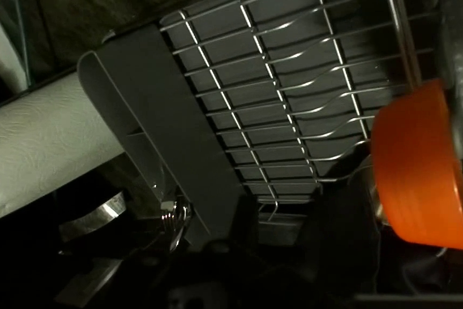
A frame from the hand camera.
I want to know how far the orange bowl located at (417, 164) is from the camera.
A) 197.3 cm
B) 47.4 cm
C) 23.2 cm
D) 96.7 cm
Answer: C)
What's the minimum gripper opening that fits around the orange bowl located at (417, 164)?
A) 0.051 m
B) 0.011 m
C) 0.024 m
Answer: A)
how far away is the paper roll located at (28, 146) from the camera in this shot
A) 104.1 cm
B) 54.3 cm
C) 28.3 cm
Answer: B)
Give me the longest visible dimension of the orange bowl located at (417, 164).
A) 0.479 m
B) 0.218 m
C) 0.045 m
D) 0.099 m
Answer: D)
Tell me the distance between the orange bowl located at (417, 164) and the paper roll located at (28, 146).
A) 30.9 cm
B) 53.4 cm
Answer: B)
